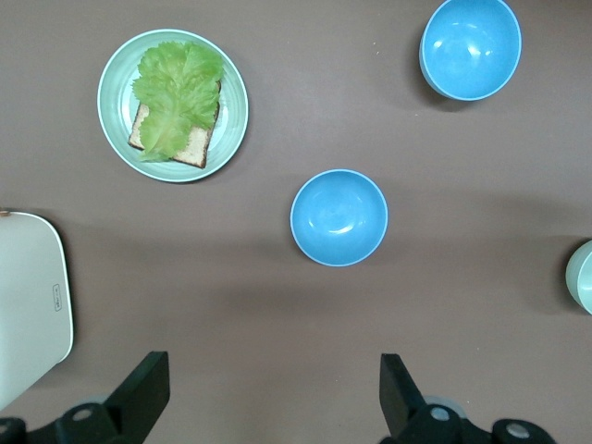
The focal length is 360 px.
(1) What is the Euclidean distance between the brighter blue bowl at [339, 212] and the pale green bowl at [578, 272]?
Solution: roughly 0.371 m
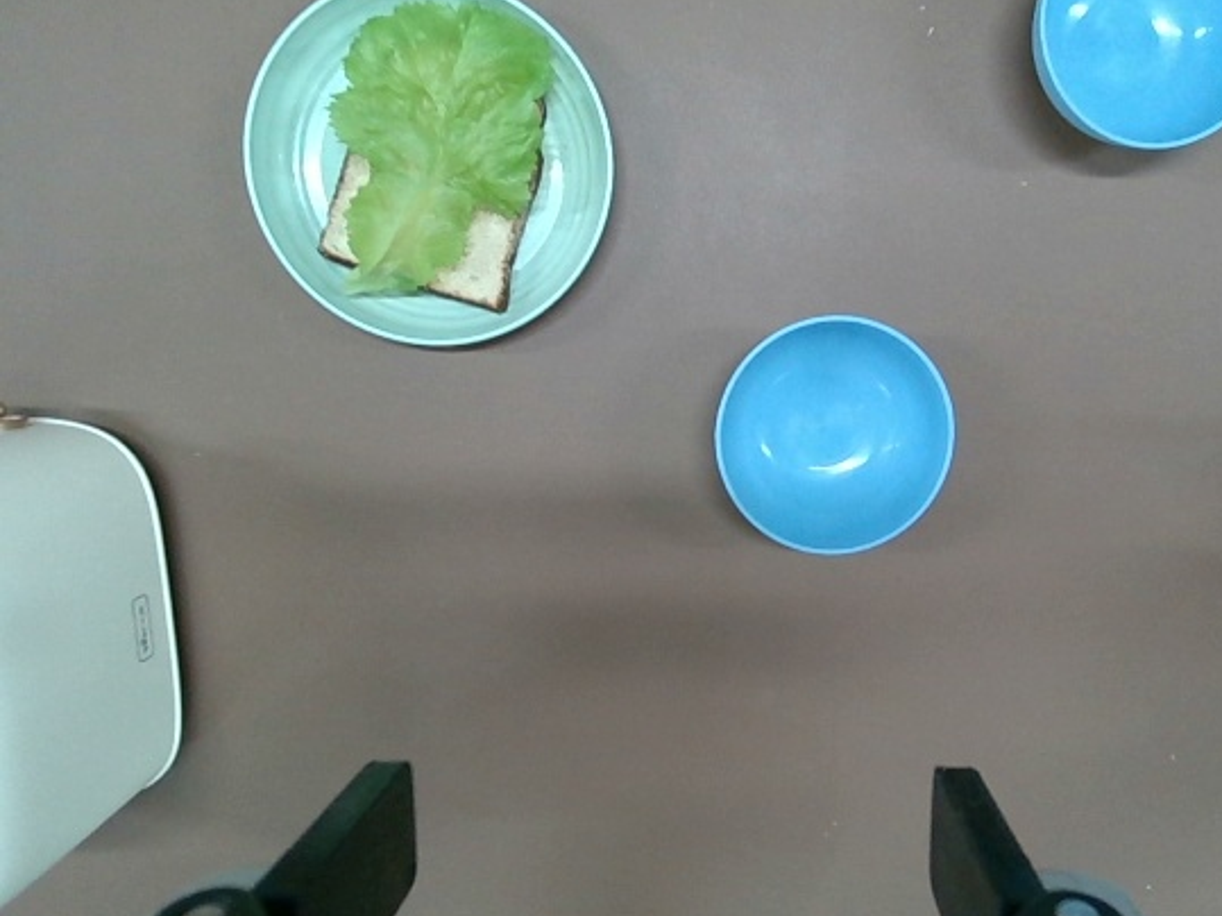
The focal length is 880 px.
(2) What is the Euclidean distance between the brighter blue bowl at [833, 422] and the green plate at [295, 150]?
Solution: roughly 0.342 m
